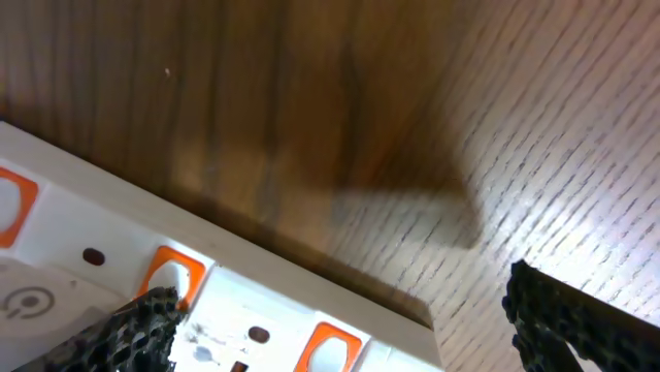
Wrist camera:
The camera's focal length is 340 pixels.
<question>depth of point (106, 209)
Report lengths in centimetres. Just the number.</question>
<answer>9.9</answer>
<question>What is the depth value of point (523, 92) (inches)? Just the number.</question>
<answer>3.7</answer>
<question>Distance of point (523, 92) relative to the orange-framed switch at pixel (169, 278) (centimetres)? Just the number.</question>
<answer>11.7</answer>
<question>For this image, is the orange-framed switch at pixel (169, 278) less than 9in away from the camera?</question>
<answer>yes</answer>
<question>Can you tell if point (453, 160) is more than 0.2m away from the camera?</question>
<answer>no</answer>
